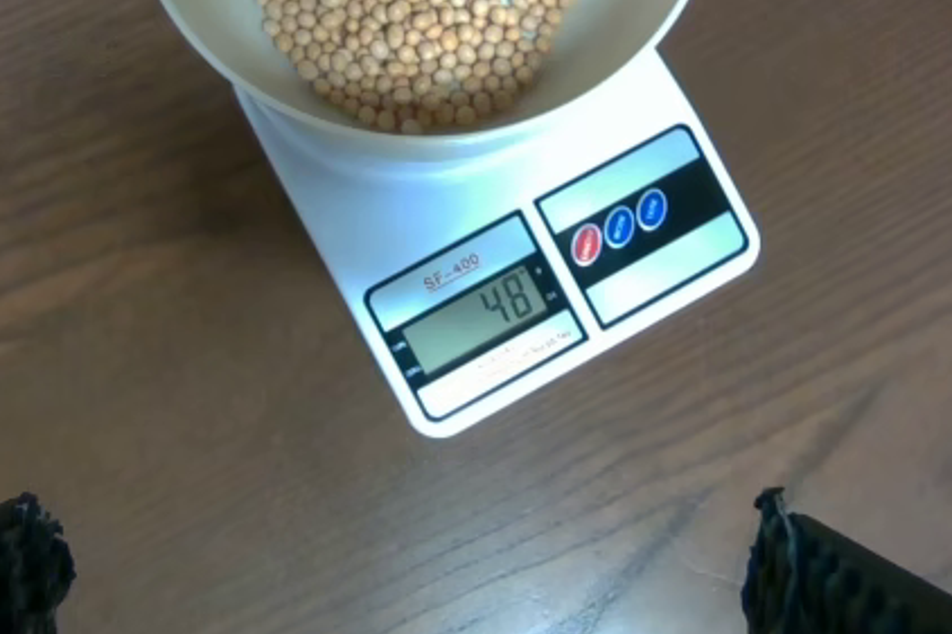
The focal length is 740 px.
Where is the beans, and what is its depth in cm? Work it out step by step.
Pixel: (407, 1)
Endpoints: (260, 10), (565, 10)
Size in pixels = 565 - 260 = 305 px
Real size ≈ 10.9 cm
Distance = focal length · real size / size in pixels = 740 · 10.9 / 305 = 26.4 cm
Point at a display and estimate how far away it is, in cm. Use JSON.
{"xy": [488, 310], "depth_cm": 27.2}
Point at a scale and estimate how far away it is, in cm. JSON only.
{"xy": [359, 192], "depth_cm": 27.4}
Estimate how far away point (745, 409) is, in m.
0.282
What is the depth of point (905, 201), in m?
0.295
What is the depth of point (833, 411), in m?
0.282
